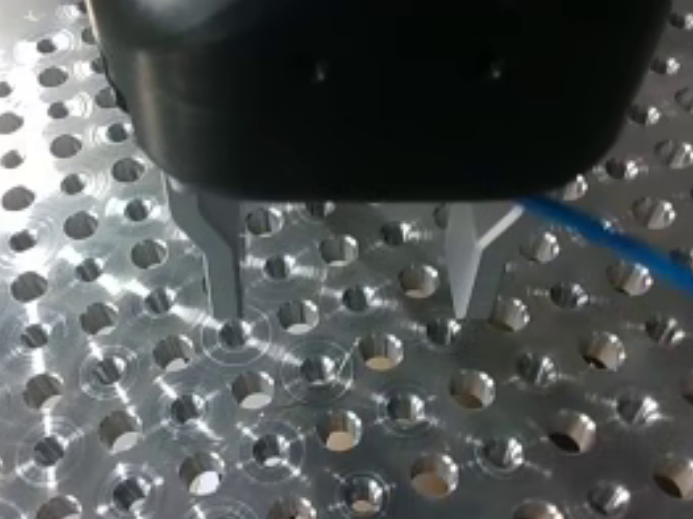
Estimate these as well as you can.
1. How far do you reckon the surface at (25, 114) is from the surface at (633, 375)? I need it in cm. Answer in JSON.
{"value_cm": 16.7}
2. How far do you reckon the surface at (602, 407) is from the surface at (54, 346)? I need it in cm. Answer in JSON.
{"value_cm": 11.6}
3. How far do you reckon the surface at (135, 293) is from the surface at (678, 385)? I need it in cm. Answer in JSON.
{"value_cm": 11.7}
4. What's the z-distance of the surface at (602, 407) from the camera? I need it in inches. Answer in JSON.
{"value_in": 6.4}
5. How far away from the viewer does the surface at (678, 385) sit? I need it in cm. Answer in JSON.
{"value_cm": 16.5}
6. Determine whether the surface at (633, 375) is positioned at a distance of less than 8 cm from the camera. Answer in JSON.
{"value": false}
